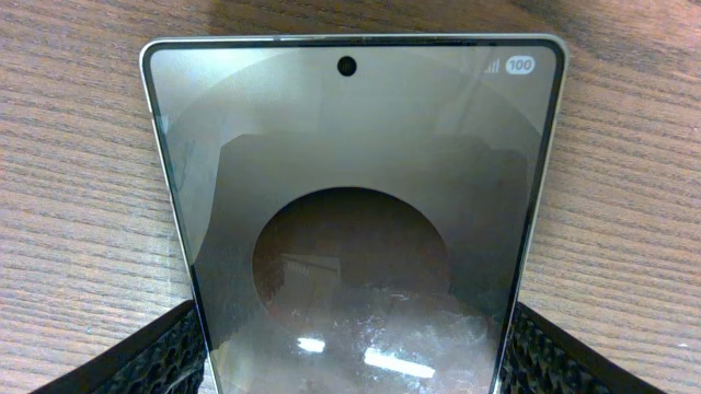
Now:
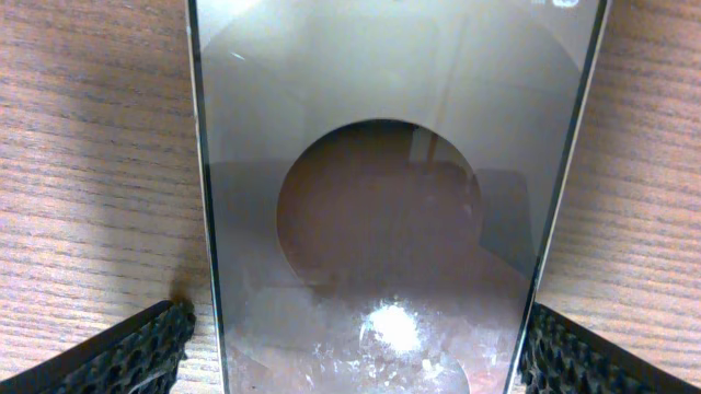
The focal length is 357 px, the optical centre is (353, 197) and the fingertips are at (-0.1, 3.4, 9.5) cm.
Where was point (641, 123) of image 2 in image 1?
[580, 166]
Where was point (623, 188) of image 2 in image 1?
[569, 217]
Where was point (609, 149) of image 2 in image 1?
[556, 186]
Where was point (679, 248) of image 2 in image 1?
[615, 269]
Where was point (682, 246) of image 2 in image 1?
[618, 267]
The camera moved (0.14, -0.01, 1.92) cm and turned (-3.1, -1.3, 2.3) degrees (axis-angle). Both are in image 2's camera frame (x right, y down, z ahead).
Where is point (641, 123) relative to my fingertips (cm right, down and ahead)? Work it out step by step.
Match in image 1: (580, 166)
Lens distortion: small
Corrected for the turn = (580, 166) rotated by (3.1, 1.3, -2.3) degrees = (591, 136)
Disparity in x = 591 − 641 = -50 px
Pixels from centre = 591 − 353 = 238 px
Depth = (focal length × move right − pixels from centre × move ahead) / disparity = (357 × 0.14 − 238 × 1.92) / (-50) = (49.98 − 456.96) / (-50) = -406.98 / (-50) = 8.1 cm
Right of the camera = (x − centre x) × depth / focal length = (641 − 353) × 8.1 / 357 = 6.5 cm
Down from the camera = (y − centre y) × depth / focal length = (123 − 197) × 8.1 / 357 = -1.7 cm
Offset = (right, down, depth) − fingertips = (6.5, -1.7, 8.1) − (-0.1, 3.4, 9.5) = (6.6, -5.1, -1.4) cm
Between the fingers? no
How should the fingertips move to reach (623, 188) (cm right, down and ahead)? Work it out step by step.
Match in image 1: (569, 217)
Lens distortion: small
Corrected for the turn = (569, 217) rotated by (3.1, 1.3, -2.3) degrees = (580, 189)
Disparity in x = 580 − 623 = -43 px
Pixels from centre = 580 − 353 = 227 px
Depth = (focal length × move right − pixels from centre × move ahead) / disparity = (357 × 0.14 − 227 × 1.92) / (-43) = (49.98 − 435.84) / (-43) = -385.86 / (-43) = 9.0 cm
Right of the camera = (x − centre x) × depth / focal length = (623 − 353) × 9.0 / 357 = 6.8 cm
Down from the camera = (y − centre y) × depth / focal length = (188 − 197) × 9.0 / 357 = -0.2 cm
Offset = (right, down, depth) − fingertips = (6.8, -0.2, 9.0) − (-0.1, 3.4, 9.5) = (6.9, -3.6, -0.5) cm
Between the fingers? no
